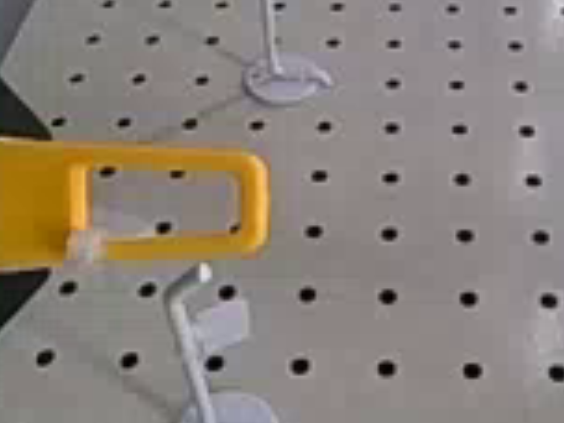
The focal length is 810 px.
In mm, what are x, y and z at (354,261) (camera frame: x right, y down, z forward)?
(28, 19, 297)

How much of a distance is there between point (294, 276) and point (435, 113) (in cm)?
10.3

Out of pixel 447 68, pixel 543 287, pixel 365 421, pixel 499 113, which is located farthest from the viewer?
pixel 447 68

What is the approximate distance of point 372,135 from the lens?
1.110 feet

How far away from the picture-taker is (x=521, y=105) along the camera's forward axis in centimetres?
34.4

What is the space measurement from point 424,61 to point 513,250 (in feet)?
0.376

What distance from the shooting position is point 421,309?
0.281 meters

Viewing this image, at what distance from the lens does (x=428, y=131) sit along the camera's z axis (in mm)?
338

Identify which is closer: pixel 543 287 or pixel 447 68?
pixel 543 287

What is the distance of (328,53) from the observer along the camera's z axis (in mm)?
376

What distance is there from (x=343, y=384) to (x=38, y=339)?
0.106m

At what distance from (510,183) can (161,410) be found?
158mm

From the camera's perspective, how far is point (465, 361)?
26.6 cm

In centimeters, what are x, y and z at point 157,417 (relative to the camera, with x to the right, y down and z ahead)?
(-3.9, 6.6, 26.4)

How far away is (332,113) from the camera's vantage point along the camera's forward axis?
0.349 metres

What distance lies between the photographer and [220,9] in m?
0.405

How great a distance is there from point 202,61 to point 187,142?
0.054 metres

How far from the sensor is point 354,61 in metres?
0.372

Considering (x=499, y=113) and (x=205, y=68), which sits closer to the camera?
(x=499, y=113)

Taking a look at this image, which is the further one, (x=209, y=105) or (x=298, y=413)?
(x=209, y=105)

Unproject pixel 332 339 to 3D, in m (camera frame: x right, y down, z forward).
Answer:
(0.018, 0.044, 0.276)

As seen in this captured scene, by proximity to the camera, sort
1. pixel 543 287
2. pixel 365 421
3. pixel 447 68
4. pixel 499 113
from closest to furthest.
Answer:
pixel 365 421 < pixel 543 287 < pixel 499 113 < pixel 447 68

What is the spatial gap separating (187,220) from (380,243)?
0.246 ft
